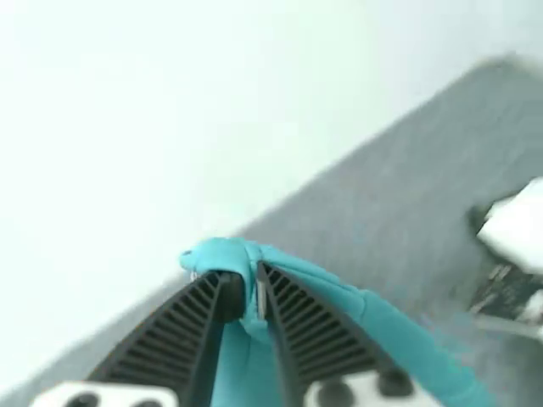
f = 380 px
Operator: Let me know the depth of the spot at [115, 309]. Measure in cm.
Robot: 51.9 cm.
Operator: Would you say the spot at [338, 50] is behind the spot at [109, 162], depth-wise, from the camera's view? Reply YES or NO.
Robot: YES.
Operator: camera to the spot at [271, 90] distance pls
Measure in cm.
Robot: 48.8 cm.
Operator: Guess how far the spot at [165, 222] is from the lens. Measure in cm.
Robot: 49.9 cm.
Operator: Where along the depth axis is the spot at [185, 143], counting from the camera? Measure in cm.
Robot: 46.5 cm.
